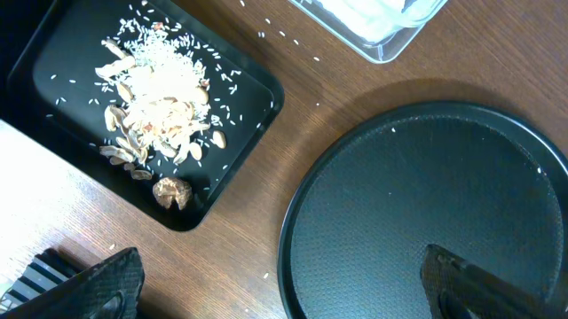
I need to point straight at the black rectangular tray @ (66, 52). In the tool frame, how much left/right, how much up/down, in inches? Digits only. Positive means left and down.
(+9.2, -1.7)
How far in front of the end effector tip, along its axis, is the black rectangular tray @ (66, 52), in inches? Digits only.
10.0
